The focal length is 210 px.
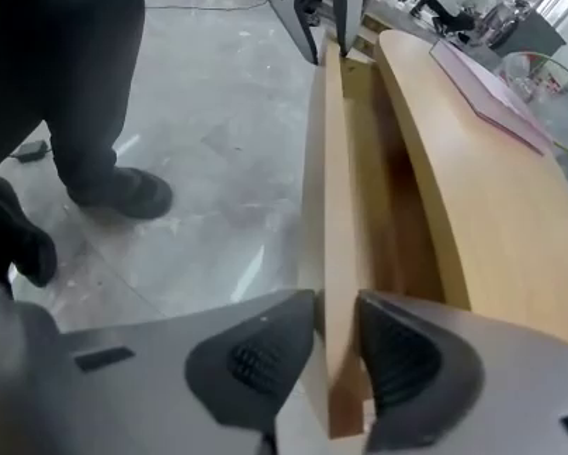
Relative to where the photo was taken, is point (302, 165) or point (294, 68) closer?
point (302, 165)

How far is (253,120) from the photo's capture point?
2.258 feet

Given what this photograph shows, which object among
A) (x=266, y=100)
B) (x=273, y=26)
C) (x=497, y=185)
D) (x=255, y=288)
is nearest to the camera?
(x=497, y=185)

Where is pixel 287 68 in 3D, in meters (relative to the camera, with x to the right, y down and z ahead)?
(-0.018, -0.751, 0.843)

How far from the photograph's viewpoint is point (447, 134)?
0.386 feet

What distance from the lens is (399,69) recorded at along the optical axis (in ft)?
0.479

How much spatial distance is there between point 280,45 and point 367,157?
1.156 meters

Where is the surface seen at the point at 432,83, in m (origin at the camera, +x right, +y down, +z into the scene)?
(0.152, -0.149, 0.152)

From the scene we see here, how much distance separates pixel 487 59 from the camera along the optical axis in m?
0.815

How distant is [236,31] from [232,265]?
1.244 meters

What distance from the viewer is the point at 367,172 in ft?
0.696

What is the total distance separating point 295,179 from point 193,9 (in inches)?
59.28

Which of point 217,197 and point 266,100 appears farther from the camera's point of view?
point 266,100

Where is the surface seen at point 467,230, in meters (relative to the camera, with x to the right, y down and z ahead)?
(0.094, 0.006, 0.085)

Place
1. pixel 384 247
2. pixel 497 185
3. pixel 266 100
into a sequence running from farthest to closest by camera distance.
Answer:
pixel 266 100 > pixel 384 247 > pixel 497 185

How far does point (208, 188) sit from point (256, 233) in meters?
0.182

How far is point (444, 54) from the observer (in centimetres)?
17.7

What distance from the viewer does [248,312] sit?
0.283 ft

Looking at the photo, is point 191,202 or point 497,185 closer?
point 497,185

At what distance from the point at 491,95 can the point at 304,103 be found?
75.5cm

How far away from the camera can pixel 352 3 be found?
0.144 m

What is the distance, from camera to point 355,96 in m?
0.240

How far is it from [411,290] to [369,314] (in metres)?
0.099
